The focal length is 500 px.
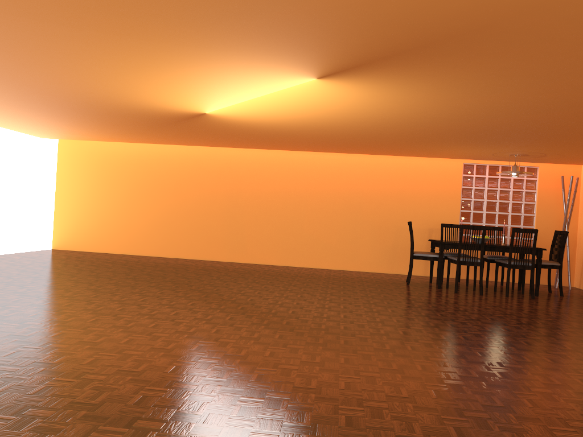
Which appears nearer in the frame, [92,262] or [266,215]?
[92,262]

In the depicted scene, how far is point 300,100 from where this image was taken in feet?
13.3

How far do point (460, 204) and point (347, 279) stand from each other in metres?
2.24

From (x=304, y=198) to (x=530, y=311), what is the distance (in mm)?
3719

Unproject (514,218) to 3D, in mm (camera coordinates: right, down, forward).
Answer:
(3282, 4, 7415)

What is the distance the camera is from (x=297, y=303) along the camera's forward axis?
452cm

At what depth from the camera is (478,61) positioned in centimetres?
283

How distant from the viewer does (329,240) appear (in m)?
7.66

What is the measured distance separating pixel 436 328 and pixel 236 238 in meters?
4.45

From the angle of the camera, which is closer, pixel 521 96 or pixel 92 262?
pixel 521 96

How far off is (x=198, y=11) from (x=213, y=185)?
555 cm

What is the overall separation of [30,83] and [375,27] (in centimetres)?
301

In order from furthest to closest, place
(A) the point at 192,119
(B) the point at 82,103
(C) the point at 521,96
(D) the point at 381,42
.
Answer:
(A) the point at 192,119 > (B) the point at 82,103 > (C) the point at 521,96 > (D) the point at 381,42

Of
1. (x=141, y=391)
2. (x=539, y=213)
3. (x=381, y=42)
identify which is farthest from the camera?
(x=539, y=213)

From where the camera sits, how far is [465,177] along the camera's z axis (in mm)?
7483

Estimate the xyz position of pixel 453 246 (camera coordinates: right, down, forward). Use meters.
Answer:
(1.96, 0.33, 6.12)

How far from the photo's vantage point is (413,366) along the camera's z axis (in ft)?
9.13

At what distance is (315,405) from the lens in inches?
83.0

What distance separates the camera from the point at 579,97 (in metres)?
3.44

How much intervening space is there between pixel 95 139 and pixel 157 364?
18.6ft

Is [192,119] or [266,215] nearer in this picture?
[192,119]

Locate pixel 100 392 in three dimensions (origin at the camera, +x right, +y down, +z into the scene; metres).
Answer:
(-0.80, 0.73, 2.10)

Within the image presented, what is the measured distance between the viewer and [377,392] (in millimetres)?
2322
